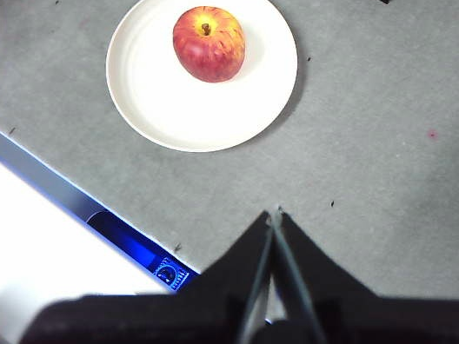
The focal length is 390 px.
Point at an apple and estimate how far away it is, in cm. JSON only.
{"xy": [208, 36], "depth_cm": 36.9}
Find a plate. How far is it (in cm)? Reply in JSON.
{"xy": [185, 114], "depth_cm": 42.2}
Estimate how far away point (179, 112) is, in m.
0.42
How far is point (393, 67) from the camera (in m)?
0.45
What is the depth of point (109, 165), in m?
0.41
